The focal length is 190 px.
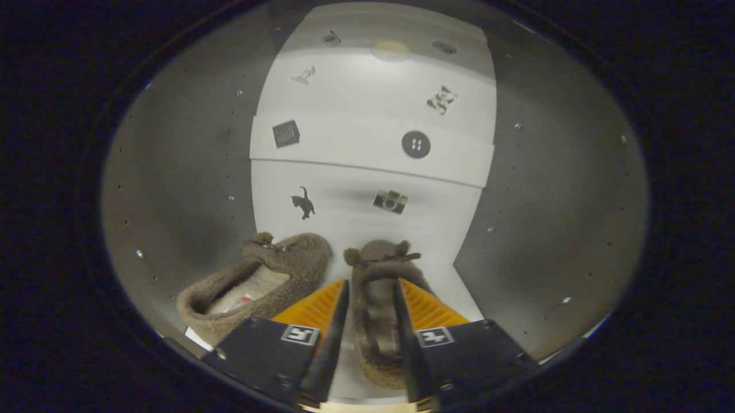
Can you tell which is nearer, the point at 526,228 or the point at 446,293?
the point at 526,228

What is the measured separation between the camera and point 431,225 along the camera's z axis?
260 mm

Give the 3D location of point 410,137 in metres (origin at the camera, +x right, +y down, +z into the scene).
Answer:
(0.046, -0.108, 0.213)

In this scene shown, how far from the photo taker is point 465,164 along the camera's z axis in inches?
8.75

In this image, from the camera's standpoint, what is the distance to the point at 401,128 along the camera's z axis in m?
0.21

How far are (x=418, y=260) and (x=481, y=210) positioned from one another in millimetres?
132

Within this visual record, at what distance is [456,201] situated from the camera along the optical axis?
0.801 feet

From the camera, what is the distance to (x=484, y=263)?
0.683ft

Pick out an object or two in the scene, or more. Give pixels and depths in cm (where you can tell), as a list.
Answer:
- grey side walls (545, 201)
- shoe cabinet (367, 189): 24.0 cm
- white shelf (372, 152): 22.1 cm

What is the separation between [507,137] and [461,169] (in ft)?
0.28

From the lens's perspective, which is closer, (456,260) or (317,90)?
(317,90)

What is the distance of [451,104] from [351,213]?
0.22m

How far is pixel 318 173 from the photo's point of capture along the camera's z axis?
23.3 centimetres

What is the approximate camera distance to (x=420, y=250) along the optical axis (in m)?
0.28

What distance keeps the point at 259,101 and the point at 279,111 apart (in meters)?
0.05

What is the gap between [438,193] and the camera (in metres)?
0.24

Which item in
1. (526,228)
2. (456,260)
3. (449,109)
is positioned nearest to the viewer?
(526,228)

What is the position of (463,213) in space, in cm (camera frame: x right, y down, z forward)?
(13.1, -0.1, 25.2)
